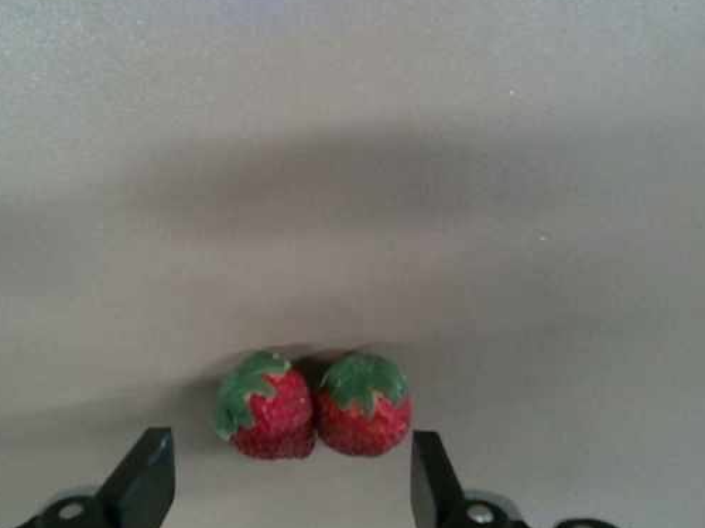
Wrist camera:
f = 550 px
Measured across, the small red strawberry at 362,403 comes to 30 mm.
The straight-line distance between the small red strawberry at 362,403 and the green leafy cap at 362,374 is 9 mm.
